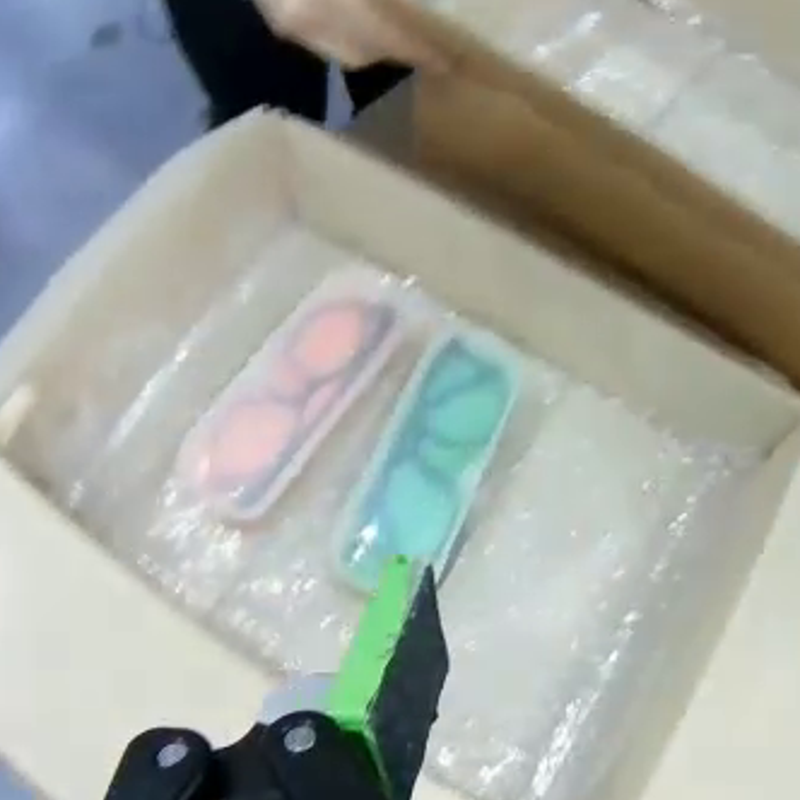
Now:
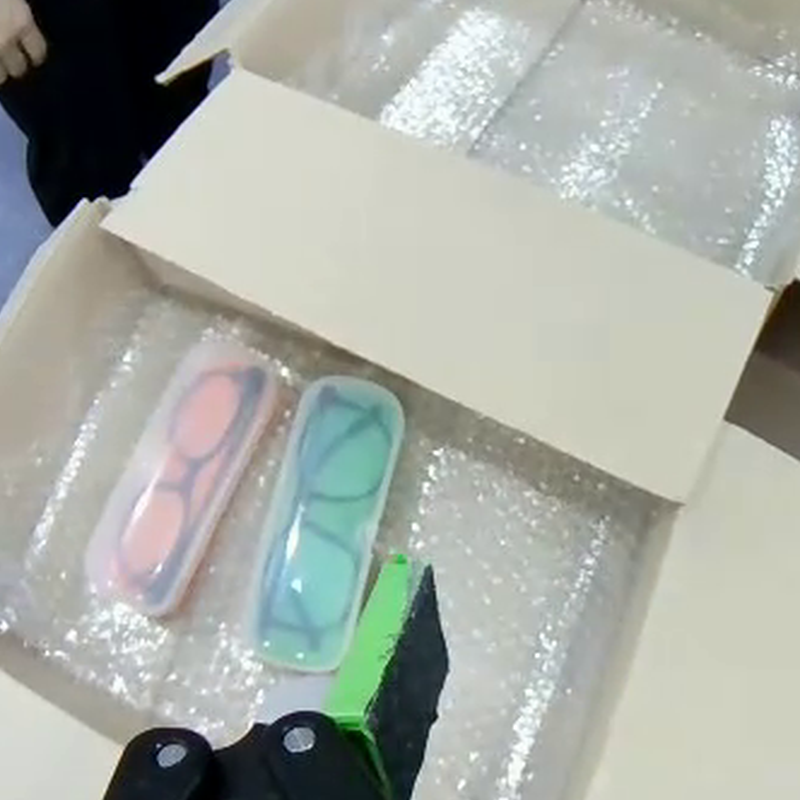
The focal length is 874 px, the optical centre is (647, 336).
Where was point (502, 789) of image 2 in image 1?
[554, 748]
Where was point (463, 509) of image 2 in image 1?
[565, 470]
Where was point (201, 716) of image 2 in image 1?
[262, 630]
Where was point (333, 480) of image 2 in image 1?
[445, 425]
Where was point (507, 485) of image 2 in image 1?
[610, 453]
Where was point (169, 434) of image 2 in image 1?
[288, 351]
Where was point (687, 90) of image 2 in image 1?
out of view
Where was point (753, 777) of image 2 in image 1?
out of view
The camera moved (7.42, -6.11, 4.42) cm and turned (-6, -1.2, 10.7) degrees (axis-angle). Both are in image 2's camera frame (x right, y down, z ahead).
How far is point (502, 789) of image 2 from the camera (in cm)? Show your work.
In image 1: (554, 748)
Lens distortion: too large to triangulate
Estimated depth: about 41.4 cm
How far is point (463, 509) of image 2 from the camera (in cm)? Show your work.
In image 1: (565, 470)
Lens distortion: small
With the camera's turn undone = (565, 470) rotated by (6, 1.2, -10.7) degrees = (602, 389)
Parallax in x = 602 - 463 = 139 px
Pixels from centre = 602 - 647 = -45 px
Depth = (focal length * move right - pixels from centre * move ahead) / parallax = (874 * 7.42 - (-45) * 4.42) / 139 = (6485.08 - (-198.9)) / 139 = 6683.98 / 139 = 48.1 cm
